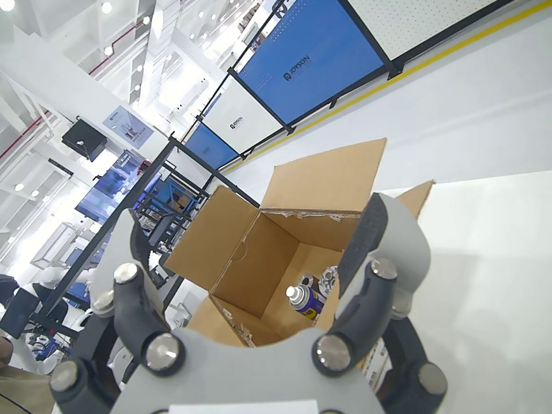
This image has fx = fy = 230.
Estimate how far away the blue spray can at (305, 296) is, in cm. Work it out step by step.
Real size ≈ 4.2 cm
Edges: (297, 311), (310, 288)
Apparent size = √((310 - 297)² + (311 - 288)²) = 26 px
Depth = focal length × real size / apparent size = 230 × 4.2 / 26 = 37.2 cm
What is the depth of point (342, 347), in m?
0.058
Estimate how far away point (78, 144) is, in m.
3.025
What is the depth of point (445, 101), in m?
1.343
